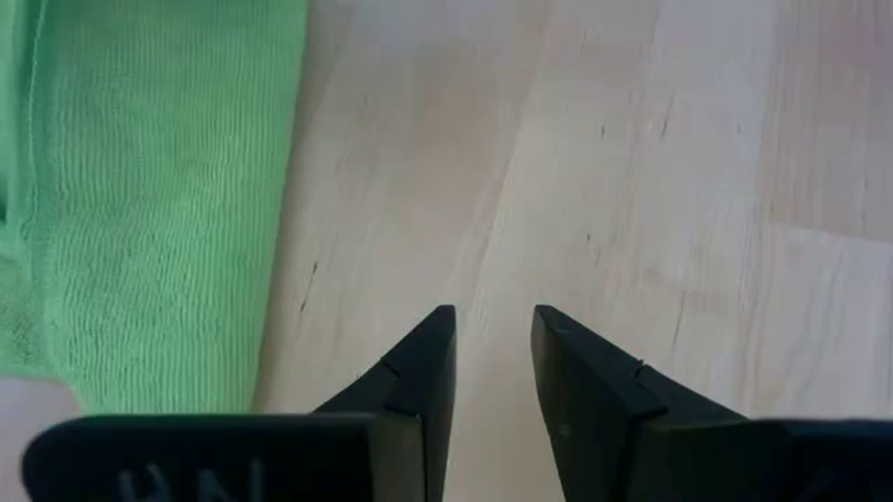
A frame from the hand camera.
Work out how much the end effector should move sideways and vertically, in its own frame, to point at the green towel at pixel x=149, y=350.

12.5 centimetres left, 3.8 centimetres down

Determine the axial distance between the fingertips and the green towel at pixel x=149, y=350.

5.2 centimetres

